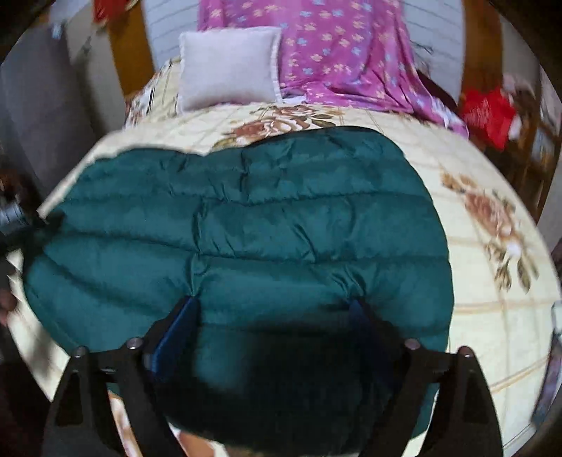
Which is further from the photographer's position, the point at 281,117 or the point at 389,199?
the point at 281,117

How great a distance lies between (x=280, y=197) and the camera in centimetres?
14.5

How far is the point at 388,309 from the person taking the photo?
9.6 centimetres

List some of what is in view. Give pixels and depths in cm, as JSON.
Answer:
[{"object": "garment", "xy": [246, 218], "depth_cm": 13.6}]

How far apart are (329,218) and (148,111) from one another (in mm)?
1084

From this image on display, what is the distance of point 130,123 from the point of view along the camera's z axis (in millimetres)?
763

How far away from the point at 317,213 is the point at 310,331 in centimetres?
6.9

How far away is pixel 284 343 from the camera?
98mm

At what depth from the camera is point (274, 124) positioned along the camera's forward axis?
1.535 feet

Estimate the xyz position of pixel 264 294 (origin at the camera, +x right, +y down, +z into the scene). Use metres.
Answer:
(-0.004, 0.028, 0.109)

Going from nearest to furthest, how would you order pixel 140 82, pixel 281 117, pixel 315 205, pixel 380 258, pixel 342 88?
pixel 380 258, pixel 315 205, pixel 281 117, pixel 342 88, pixel 140 82

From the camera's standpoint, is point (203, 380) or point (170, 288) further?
point (170, 288)

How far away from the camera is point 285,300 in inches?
4.20

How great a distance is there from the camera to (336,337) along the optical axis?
9.6 centimetres

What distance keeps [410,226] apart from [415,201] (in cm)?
2.6

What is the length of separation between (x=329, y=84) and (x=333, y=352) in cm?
102.4

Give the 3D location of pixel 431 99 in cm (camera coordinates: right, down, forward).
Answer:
(66.6, -58.7, 56.0)

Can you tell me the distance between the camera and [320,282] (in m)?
0.109
